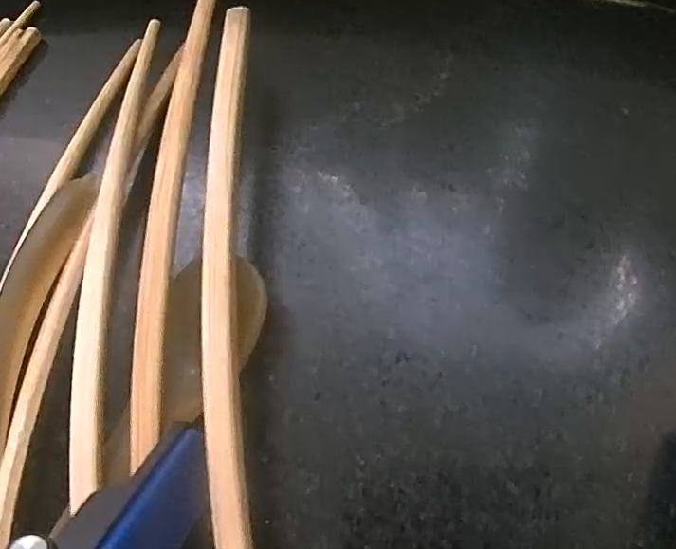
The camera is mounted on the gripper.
Can you tell how far the spot at pixel 605,321 is from the camera? No need to be exact.
Answer: Around 12 cm.
Am I right that the spot at pixel 483,211 is closer to the camera than the spot at pixel 403,77, or not?
Answer: yes
camera to the spot at pixel 116,452 distance pls
No need to be exact.
Answer: That's 12 cm.
Distance of the spot at pixel 113,260 from the lens? No need to be exact.
Answer: It's roughly 14 cm from the lens.
i need the depth for the spot at pixel 305,188
No need to be exact.
Answer: It's roughly 15 cm from the lens.
camera to the spot at pixel 448,65 distance pls
No need to be exact.
Answer: 16 cm or so.
